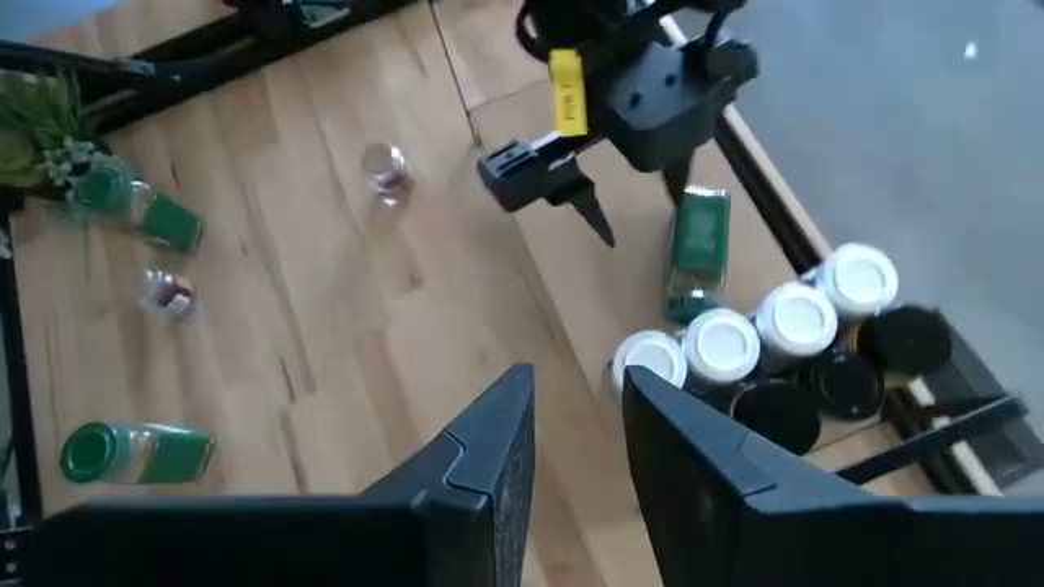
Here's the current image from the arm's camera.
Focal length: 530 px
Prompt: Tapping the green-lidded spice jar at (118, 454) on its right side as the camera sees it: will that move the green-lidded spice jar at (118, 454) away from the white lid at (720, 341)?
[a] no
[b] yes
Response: b

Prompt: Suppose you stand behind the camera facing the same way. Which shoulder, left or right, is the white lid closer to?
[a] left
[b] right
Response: b

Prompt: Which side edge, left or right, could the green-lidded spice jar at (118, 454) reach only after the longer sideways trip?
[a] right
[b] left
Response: a

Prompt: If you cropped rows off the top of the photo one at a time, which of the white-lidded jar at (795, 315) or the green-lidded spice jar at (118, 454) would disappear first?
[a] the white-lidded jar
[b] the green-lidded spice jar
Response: a

